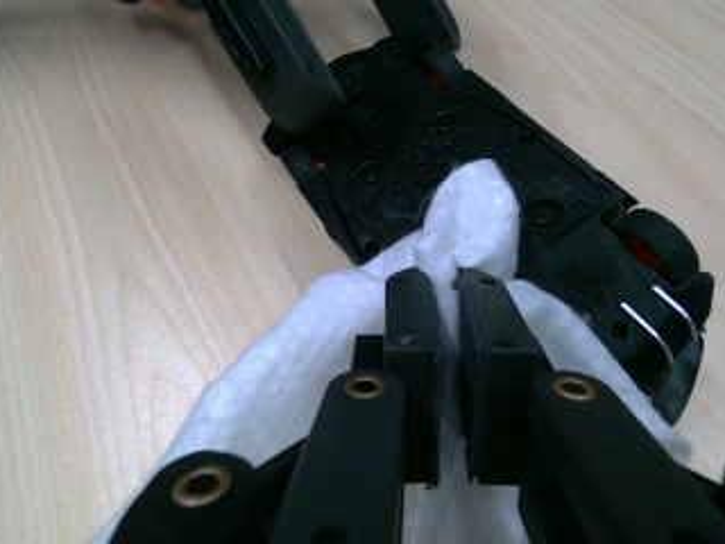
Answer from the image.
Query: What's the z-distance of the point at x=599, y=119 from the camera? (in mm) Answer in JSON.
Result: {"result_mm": 192}
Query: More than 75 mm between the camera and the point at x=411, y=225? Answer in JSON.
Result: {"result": true}
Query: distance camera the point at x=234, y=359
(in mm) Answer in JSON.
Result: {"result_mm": 150}
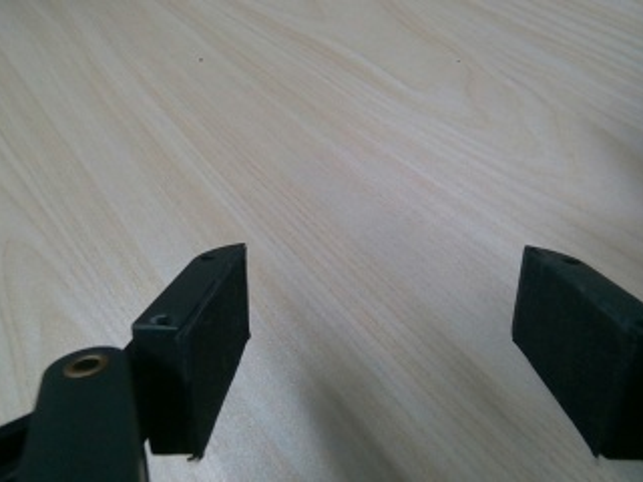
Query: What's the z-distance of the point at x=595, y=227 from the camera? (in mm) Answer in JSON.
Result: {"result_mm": 134}
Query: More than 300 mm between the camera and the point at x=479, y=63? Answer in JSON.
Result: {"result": false}
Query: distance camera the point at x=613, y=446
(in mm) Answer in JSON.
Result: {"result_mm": 66}
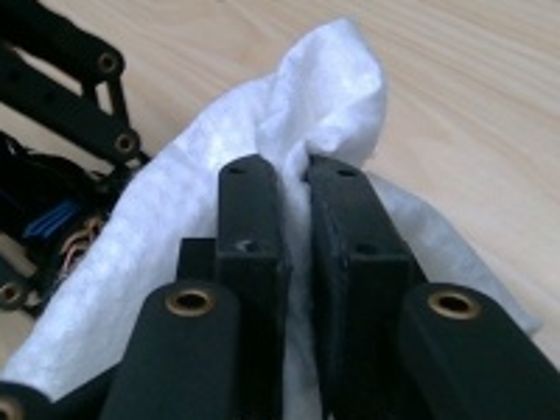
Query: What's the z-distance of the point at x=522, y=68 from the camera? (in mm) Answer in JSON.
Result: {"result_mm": 244}
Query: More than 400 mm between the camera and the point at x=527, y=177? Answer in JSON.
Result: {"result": false}
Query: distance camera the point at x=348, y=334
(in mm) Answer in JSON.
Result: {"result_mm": 76}
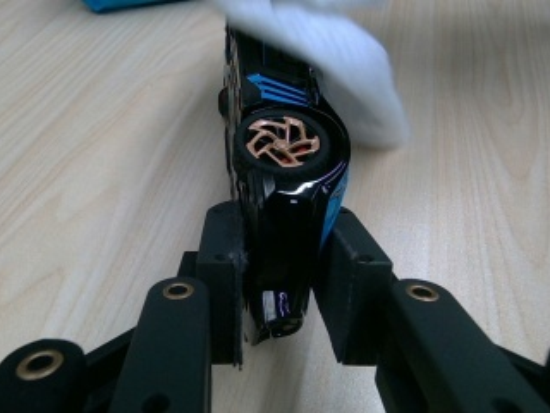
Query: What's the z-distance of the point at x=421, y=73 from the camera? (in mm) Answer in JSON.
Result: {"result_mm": 215}
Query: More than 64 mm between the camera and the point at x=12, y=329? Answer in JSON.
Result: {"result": true}
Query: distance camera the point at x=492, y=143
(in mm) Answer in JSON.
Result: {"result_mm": 183}
